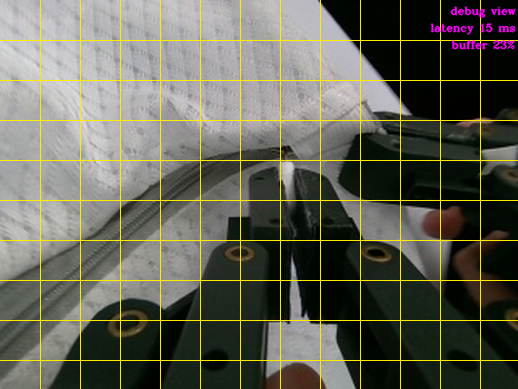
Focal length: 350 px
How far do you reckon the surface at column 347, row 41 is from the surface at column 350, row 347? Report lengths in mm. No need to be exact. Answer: About 270 mm.
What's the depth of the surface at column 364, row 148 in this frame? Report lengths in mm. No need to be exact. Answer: About 120 mm.
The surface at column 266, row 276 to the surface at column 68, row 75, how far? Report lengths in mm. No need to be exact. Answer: About 94 mm.
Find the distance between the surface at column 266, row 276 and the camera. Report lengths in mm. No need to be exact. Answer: About 66 mm.
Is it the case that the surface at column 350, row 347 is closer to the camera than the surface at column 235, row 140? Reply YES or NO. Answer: YES.
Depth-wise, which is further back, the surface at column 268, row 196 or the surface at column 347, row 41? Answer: The surface at column 347, row 41.
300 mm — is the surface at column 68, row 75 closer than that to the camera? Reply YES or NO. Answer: YES.
